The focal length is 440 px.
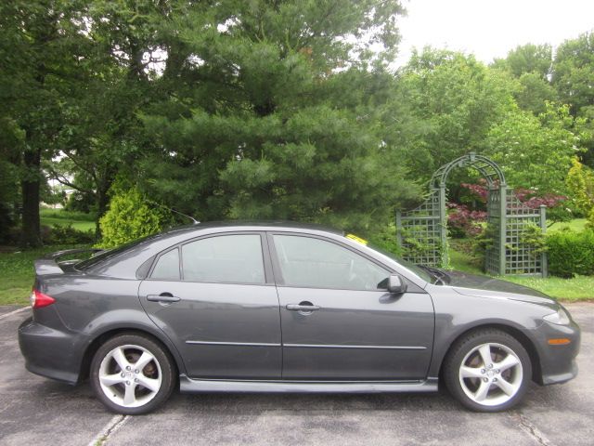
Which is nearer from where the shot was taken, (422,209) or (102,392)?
(102,392)

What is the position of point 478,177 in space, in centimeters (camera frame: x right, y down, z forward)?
(581, -144, 1409)

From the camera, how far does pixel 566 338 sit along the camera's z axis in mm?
3395

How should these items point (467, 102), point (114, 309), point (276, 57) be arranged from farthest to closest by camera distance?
point (467, 102), point (276, 57), point (114, 309)

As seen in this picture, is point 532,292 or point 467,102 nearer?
point 532,292

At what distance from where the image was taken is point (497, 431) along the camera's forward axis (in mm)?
3057

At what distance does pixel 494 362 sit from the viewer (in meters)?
3.37

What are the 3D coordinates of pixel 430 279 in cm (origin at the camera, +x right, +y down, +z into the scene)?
(112, 47, 371)

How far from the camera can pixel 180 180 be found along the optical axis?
701 cm

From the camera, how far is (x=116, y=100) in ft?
27.1

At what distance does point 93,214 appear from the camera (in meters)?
29.9

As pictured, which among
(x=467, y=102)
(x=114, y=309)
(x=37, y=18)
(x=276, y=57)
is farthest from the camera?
(x=467, y=102)

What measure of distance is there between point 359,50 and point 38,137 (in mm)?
7305

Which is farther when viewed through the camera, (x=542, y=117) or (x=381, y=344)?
(x=542, y=117)

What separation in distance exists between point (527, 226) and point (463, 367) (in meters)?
7.86

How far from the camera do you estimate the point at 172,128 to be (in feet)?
22.0

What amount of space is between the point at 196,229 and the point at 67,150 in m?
8.76

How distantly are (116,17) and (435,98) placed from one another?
11.6 metres

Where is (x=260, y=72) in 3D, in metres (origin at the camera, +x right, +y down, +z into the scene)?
(-0.53, -2.20, 6.41)

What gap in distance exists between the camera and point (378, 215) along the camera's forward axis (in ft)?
25.0

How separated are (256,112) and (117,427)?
5282 millimetres

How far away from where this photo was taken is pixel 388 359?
331 cm

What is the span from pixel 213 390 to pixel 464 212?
33.0 feet
